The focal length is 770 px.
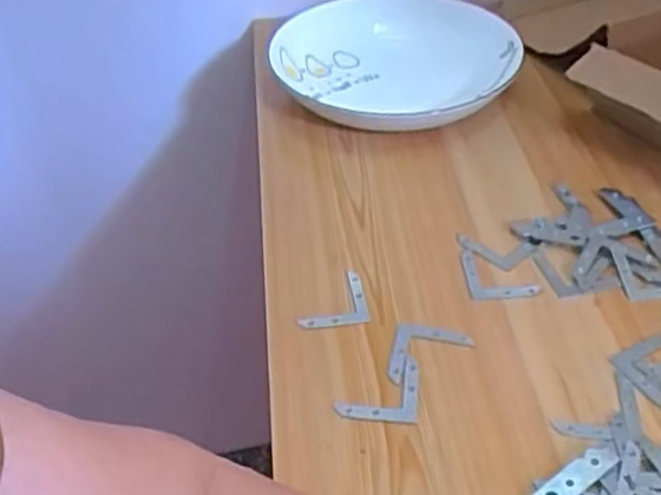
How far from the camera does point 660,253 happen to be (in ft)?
1.628

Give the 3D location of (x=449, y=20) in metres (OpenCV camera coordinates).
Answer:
(0.108, -0.207, 0.707)

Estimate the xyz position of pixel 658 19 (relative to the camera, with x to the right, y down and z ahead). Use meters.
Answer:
(0.274, -0.191, 0.656)

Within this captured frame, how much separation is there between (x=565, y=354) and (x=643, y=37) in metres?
0.360

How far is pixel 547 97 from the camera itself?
0.622 m

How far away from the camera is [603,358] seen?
0.428 m

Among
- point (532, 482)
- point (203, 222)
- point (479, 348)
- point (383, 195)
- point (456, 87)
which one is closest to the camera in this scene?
point (532, 482)

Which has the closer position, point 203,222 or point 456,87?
point 203,222

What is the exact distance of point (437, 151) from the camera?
0.587 m

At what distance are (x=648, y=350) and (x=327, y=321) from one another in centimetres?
17.8

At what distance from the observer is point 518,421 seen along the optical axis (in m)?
0.393

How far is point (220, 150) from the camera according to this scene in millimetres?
437

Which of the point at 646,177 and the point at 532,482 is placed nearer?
the point at 532,482

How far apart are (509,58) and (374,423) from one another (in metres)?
0.404

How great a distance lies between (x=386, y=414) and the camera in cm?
39.9

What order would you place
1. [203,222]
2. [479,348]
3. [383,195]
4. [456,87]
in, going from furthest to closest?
1. [456,87]
2. [383,195]
3. [203,222]
4. [479,348]

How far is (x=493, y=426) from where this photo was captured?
0.391 m

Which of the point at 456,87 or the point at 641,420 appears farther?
the point at 456,87

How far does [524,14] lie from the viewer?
832 mm

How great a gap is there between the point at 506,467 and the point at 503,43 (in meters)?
0.427

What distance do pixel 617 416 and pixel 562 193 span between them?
19.2cm

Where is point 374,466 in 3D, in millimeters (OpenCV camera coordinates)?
(22, 107, 379)

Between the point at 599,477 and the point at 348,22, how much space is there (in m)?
0.508
